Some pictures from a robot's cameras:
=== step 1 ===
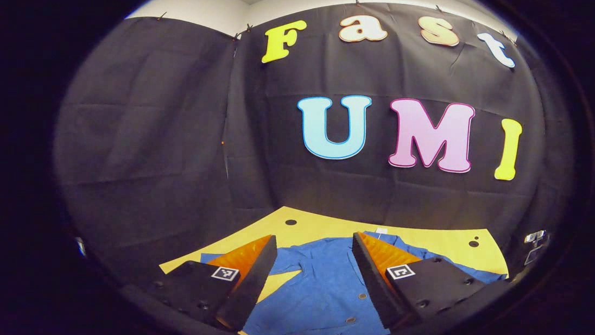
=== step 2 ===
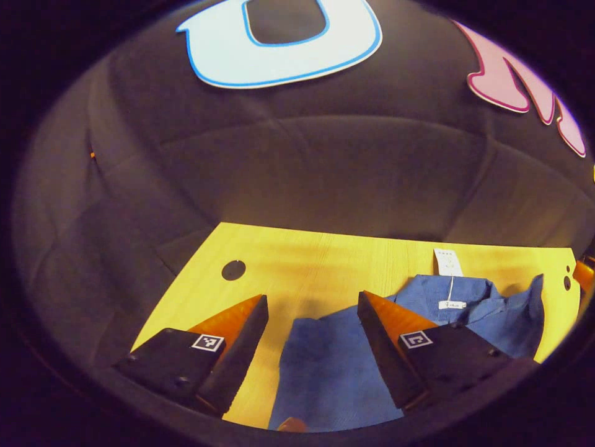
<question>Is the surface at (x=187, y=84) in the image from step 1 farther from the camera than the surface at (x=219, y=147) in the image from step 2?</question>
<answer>Yes.</answer>
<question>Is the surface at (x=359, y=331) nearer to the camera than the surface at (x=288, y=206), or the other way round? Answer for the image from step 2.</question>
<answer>The surface at (x=359, y=331).</answer>
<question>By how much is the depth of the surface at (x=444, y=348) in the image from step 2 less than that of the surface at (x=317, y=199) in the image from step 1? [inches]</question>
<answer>32.4 inches.</answer>
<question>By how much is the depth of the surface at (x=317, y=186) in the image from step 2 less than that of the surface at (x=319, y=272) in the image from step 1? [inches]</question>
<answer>3.3 inches.</answer>
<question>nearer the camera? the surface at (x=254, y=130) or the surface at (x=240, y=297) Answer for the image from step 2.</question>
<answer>The surface at (x=254, y=130).</answer>
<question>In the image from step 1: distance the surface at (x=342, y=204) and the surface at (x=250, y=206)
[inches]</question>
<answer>22.6 inches.</answer>
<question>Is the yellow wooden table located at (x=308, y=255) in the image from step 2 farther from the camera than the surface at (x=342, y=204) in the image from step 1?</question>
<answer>No.</answer>
